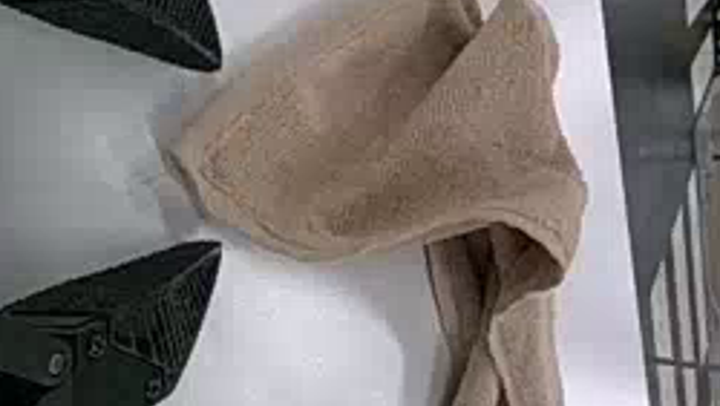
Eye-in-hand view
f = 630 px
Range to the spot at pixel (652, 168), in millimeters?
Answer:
4487
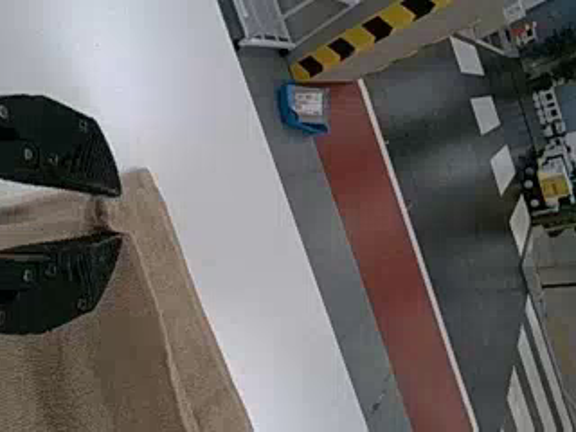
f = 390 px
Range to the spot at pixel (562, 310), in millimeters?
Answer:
7341
